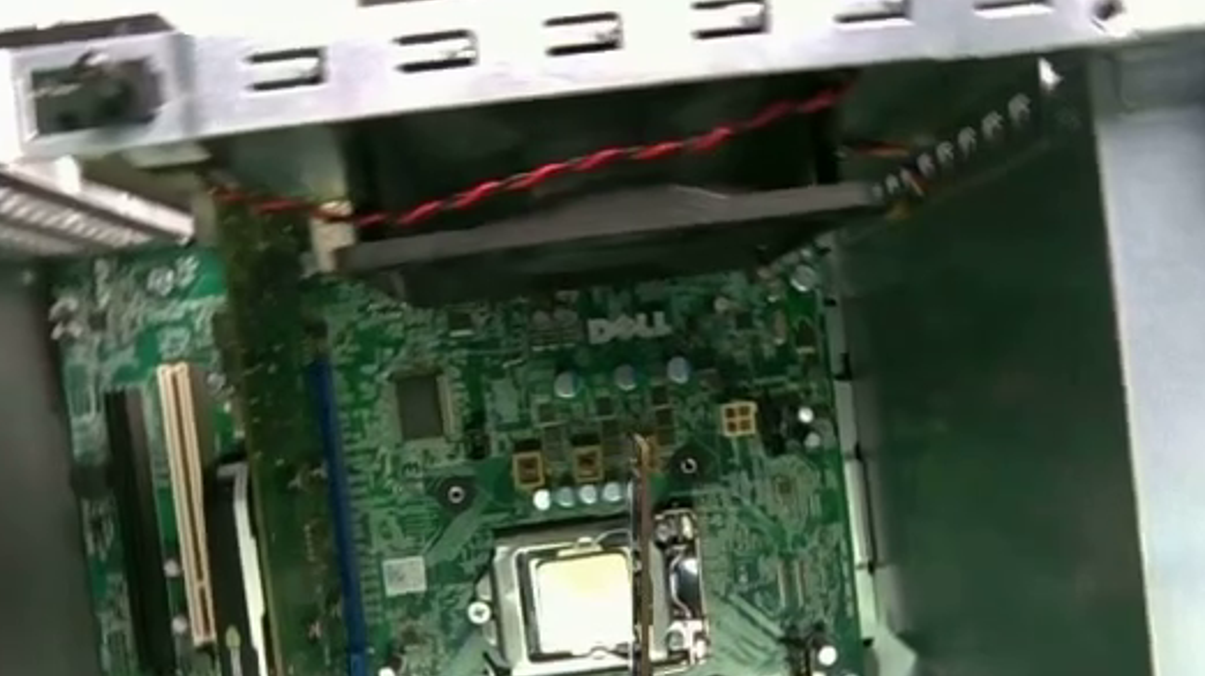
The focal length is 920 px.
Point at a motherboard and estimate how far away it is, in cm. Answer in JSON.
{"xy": [356, 499], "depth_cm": 29.3}
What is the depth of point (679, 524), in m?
0.291
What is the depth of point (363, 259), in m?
0.148
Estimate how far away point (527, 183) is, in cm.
14.4
